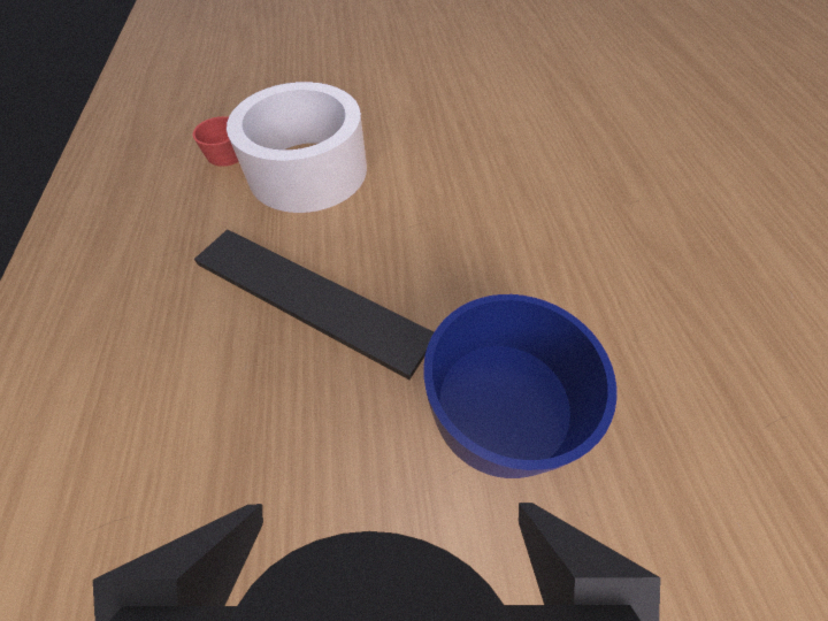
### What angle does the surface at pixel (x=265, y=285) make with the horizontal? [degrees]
0°

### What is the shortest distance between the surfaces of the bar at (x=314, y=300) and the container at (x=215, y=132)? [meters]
0.082 m

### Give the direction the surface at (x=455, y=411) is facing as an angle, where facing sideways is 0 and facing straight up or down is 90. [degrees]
90°

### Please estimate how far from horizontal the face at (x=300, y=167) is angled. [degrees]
90°

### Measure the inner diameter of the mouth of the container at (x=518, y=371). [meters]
0.084 m

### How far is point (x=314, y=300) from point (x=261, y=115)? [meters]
0.170 m

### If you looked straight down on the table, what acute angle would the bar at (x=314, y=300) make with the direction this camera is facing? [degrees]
59°

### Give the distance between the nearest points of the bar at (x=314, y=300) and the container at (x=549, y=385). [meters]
0.012 m

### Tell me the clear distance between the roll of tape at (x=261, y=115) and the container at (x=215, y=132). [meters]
0.009 m

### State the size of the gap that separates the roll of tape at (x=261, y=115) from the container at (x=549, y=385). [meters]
0.152 m

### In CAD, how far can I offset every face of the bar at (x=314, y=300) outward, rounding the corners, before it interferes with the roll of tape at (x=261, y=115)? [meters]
0.038 m

